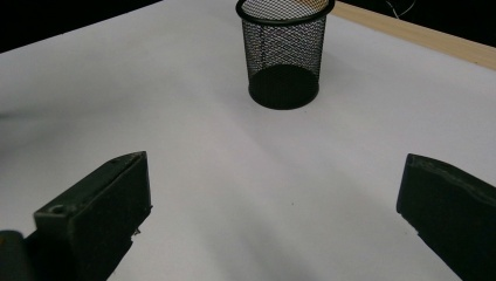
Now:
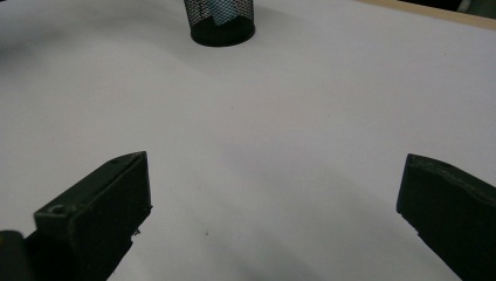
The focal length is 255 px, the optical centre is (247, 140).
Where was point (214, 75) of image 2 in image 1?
[273, 152]
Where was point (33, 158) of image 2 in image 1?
hidden
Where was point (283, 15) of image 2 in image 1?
[351, 70]
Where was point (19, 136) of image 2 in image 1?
hidden
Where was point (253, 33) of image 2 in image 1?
[316, 94]
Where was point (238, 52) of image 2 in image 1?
[299, 120]
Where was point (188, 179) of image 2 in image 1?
out of view
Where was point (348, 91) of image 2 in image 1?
hidden
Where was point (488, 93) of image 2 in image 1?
out of view
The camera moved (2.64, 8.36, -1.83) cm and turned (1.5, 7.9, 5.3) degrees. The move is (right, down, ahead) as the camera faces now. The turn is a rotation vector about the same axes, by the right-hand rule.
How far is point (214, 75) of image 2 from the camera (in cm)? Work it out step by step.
In image 1: (273, 152)
Lens distortion: small
Without the rotation = (273, 152) rotated by (-1.5, -7.9, -5.3) degrees = (239, 158)
Disparity in y = 158 - 75 = 83 px
Pixels from centre = 158 - 140 = 18 px
Depth = (focal length · move down - pixels from centre · move ahead) / disparity = (255 · 8.36 - 18 · (-1.83)) / 83 = (2131.8 - (-32.94)) / 83 = 2164.74 / 83 = 26.1 cm
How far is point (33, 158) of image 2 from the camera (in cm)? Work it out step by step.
In image 1: hidden, so can't triangulate
Depth by eye ≈ 20.3 cm
